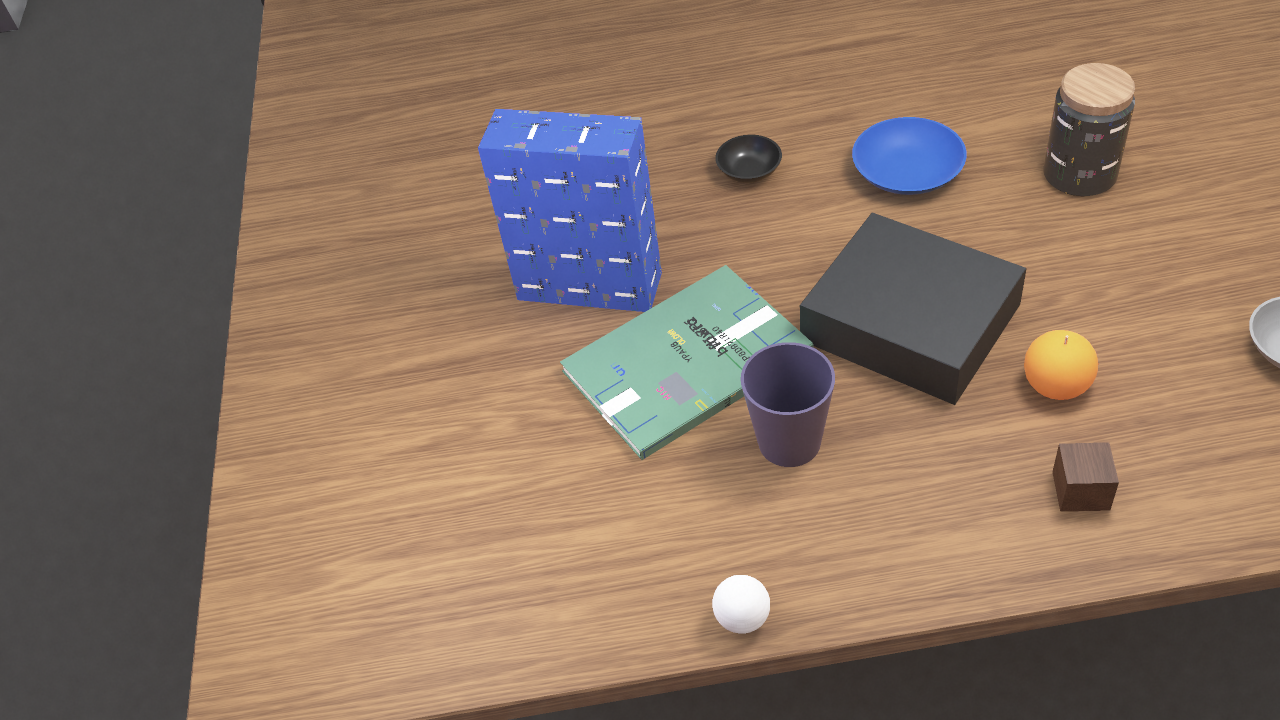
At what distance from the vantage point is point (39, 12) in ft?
10.353

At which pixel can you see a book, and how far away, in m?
(678,360), 1.317 m

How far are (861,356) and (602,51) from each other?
633mm

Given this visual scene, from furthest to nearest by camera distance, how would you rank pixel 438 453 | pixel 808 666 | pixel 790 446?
pixel 438 453
pixel 790 446
pixel 808 666

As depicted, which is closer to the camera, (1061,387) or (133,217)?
(1061,387)

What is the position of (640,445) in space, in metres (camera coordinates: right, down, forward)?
(0.000, 0.083, 1.252)

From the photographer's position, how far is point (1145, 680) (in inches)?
68.95

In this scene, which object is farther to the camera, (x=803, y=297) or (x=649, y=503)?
(x=803, y=297)

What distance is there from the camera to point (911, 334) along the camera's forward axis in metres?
1.253

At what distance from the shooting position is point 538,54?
1.709 meters

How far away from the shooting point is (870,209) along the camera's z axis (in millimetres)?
1452

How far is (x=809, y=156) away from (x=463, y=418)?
52.7 cm

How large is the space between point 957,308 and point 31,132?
7.631 feet

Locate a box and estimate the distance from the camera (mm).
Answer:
[573,207], 1287 mm

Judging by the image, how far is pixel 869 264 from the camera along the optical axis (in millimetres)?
1320

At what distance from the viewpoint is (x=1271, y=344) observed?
1264mm

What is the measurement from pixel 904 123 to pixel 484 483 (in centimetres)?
65.7

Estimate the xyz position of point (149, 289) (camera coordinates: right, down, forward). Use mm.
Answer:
(-942, -135, 2468)

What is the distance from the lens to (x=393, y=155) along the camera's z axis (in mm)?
1604
